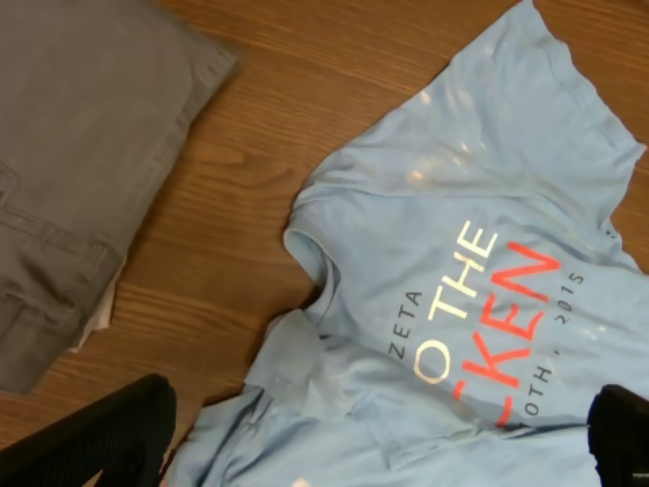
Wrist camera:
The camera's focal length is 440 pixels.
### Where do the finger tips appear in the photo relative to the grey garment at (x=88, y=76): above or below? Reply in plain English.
In the photo, the finger tips are below the grey garment at (x=88, y=76).

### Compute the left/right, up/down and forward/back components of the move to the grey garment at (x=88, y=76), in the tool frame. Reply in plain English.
The TCP reaches the grey garment at (x=88, y=76) after a tool-frame translation of 18.1 cm left, 4.8 cm up and 21.1 cm forward.

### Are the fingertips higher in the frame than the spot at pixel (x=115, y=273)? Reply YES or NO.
NO.

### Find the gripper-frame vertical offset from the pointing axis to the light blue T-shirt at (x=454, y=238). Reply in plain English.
The up/down offset of the light blue T-shirt at (x=454, y=238) from the tool axis, in gripper coordinates, is 9.1 cm down.

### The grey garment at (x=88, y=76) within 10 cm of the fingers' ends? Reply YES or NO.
NO

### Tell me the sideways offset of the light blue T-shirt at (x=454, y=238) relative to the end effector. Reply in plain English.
Measured left/right from the fingertips, the light blue T-shirt at (x=454, y=238) sits 6.0 cm right.

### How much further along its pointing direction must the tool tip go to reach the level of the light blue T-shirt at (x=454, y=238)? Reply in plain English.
In the gripper's forward direction, the gap from the tips to the light blue T-shirt at (x=454, y=238) measures 27.4 cm.

